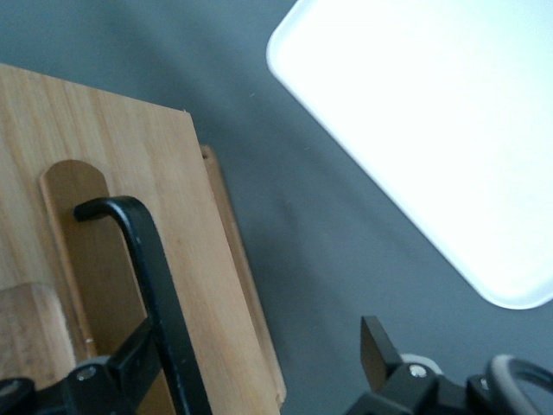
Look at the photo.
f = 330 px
Does this frame include the raised wooden strip?
Answer:
Yes
Give the depth of the spot at (130,29) relative to the camera. Roughly is fine. Say it as you would aloud.
Answer:
Eighteen inches
Is a handle visible?
Answer:
Yes
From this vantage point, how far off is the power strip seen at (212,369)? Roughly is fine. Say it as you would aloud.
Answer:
Power strip not found
